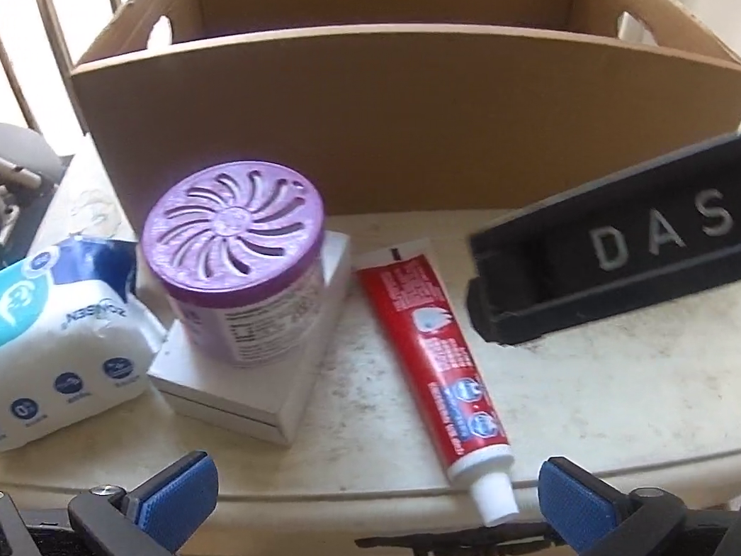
Could a hand that only just wraps around the brown cardboard box at x=414, y=59 manage to wrap around the jar? yes
Which would take less wrapping paper to cover completely, the jar or the brown cardboard box at x=414, y=59? the jar
If the robot grabbed at the view's centre and missed the jar, which way should the next attempt move, left or right? left
From the middle of the image, which direction, left or right, should a sideways sweep go so that it reaches the border having never met the jar? right
